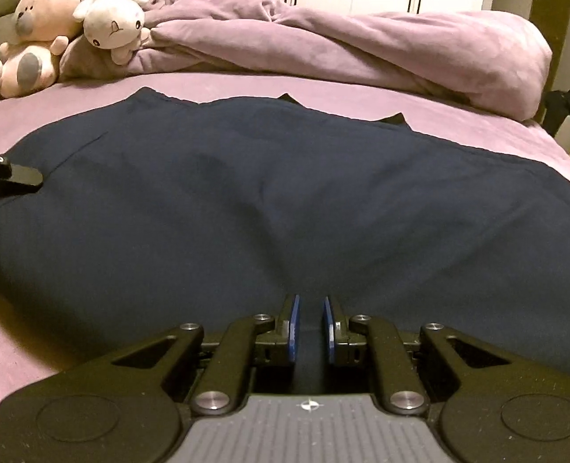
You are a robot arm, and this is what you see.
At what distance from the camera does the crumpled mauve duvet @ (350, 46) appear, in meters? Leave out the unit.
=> 0.63
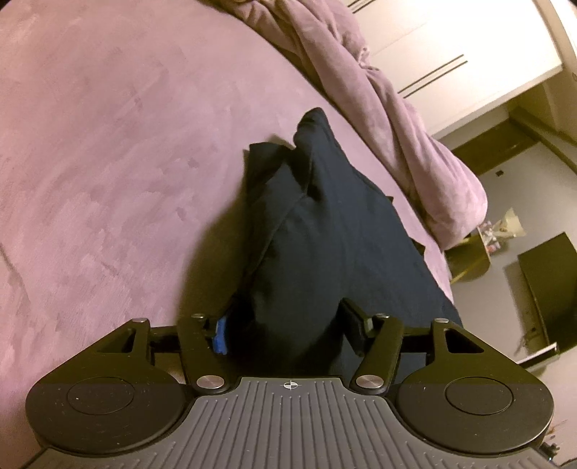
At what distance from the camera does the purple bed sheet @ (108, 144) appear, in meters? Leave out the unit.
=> 0.16
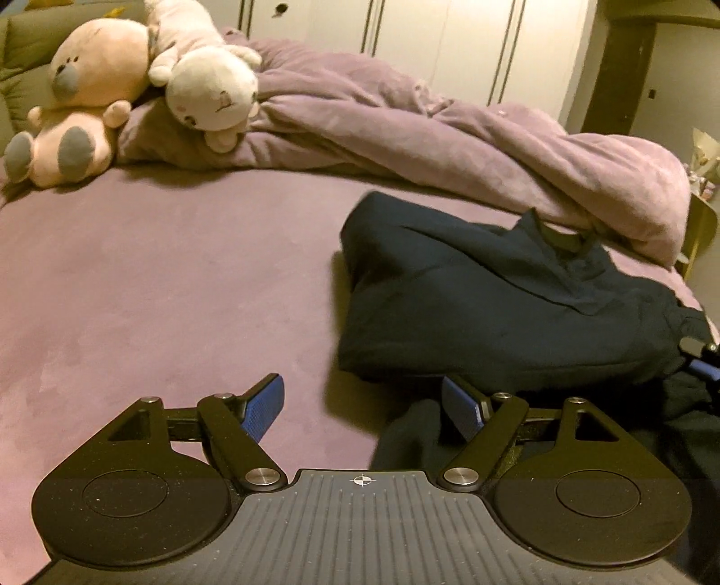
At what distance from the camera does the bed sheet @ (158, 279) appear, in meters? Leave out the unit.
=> 0.31
